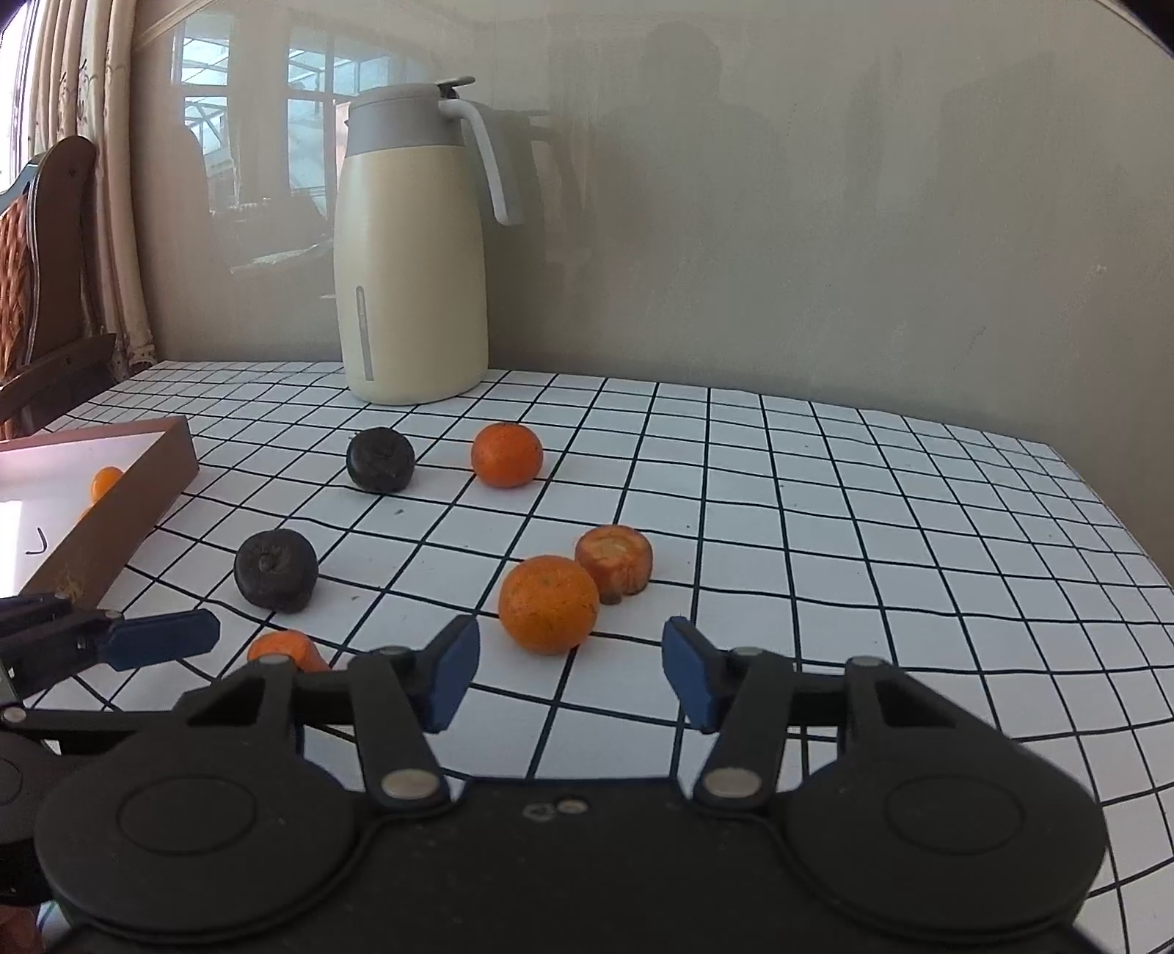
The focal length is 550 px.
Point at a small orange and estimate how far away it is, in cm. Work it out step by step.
Pixel: (548, 604)
Opposite edges: (498, 604), (599, 604)
Size in the image = 599 − 498 = 101 px
True size ≈ 3.9 cm
Depth = focal length × true size ÷ size in the image = 550 × 3.9 ÷ 101 = 21.2 cm
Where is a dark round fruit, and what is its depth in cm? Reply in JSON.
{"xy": [275, 571], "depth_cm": 22.3}
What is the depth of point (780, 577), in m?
0.257
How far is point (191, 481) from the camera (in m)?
0.332
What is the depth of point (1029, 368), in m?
0.397
